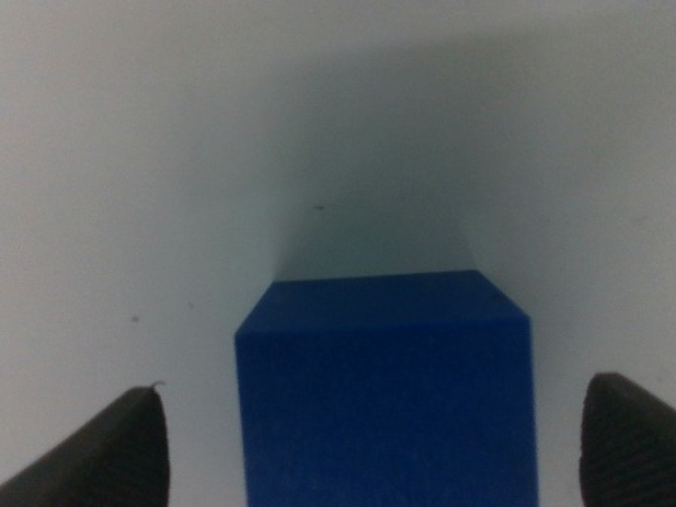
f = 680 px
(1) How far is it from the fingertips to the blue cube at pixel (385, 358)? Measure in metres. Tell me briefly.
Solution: Close to 0.014 m.
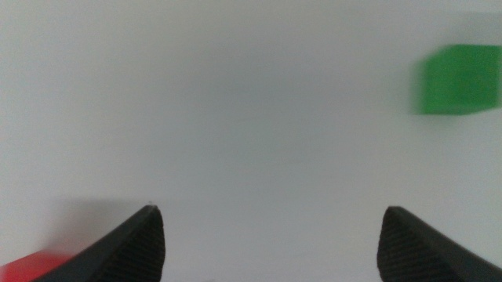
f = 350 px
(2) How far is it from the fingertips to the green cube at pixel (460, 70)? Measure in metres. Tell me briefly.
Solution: Close to 0.247 m.
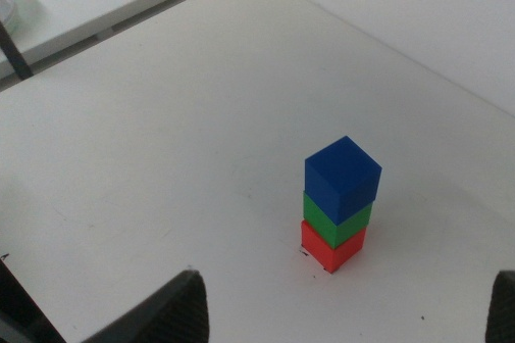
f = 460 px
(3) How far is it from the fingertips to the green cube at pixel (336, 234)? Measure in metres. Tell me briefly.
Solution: Close to 0.322 m.
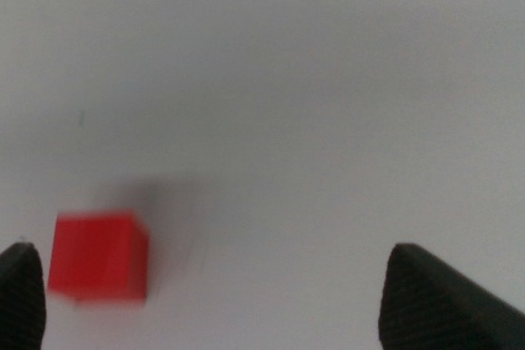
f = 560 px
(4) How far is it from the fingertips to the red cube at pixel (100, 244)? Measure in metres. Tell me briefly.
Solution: Close to 0.224 m.
